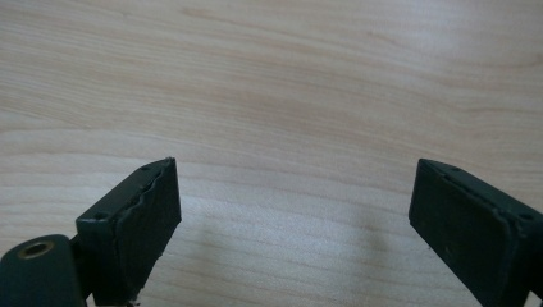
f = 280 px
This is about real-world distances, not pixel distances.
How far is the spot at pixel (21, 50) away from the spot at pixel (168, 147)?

116 mm.

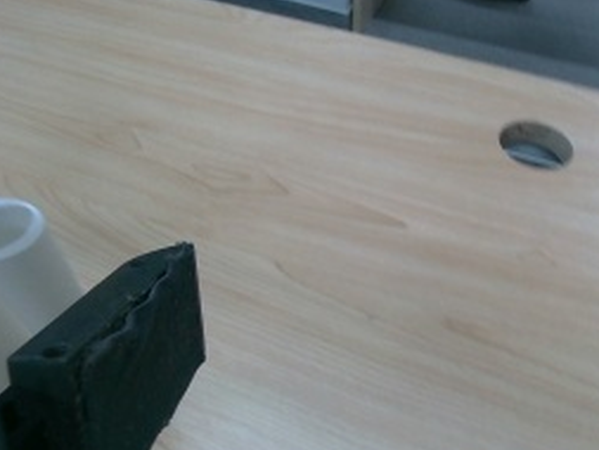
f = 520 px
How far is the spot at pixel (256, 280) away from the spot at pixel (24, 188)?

149 mm.

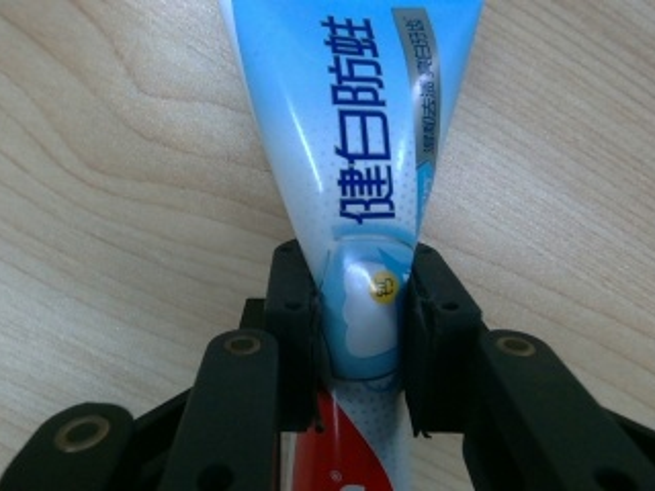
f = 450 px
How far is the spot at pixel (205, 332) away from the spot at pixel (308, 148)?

72 mm.

